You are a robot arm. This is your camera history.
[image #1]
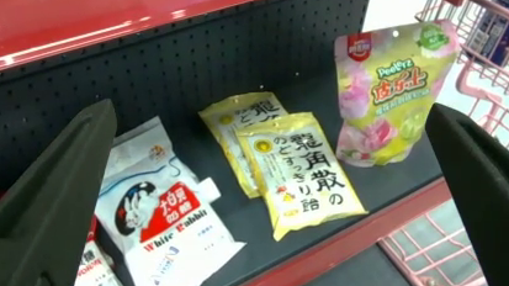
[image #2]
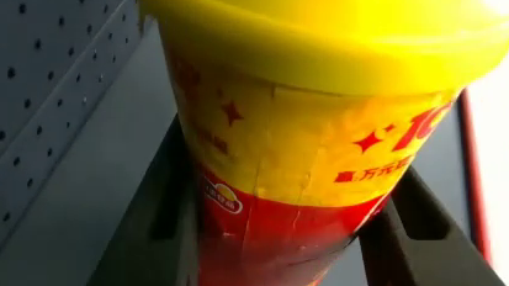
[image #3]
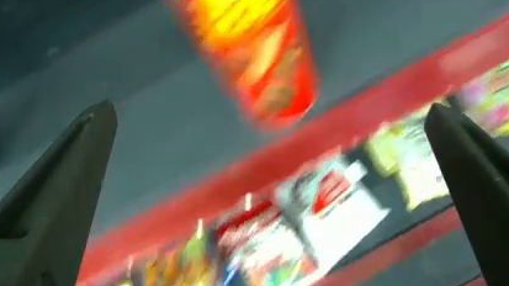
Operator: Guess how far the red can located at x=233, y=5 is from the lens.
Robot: I'd estimate 23.2cm.
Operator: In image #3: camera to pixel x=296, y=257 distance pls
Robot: The depth is 68.9cm.
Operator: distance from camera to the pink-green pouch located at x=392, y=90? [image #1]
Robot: 54.3cm from the camera.
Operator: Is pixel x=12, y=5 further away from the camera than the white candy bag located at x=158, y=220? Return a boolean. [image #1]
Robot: False
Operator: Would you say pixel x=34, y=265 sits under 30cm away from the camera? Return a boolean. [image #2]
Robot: True
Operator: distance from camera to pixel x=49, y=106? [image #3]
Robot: The depth is 47.9cm.
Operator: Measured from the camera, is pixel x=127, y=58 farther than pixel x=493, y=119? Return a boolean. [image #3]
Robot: False
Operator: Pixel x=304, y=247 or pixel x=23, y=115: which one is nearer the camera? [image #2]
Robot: Pixel x=304, y=247 sits closer.
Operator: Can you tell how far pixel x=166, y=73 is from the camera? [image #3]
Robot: Around 43.6cm.
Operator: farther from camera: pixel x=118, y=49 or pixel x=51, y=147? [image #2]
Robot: Pixel x=118, y=49, by depth.
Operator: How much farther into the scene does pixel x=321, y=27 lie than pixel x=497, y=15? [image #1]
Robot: 11.7cm farther.
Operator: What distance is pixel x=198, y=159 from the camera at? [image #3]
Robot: Roughly 35.6cm.
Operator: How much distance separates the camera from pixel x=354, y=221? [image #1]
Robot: 55.3cm from the camera.
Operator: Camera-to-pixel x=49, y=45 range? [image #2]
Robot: That's 25.5cm.
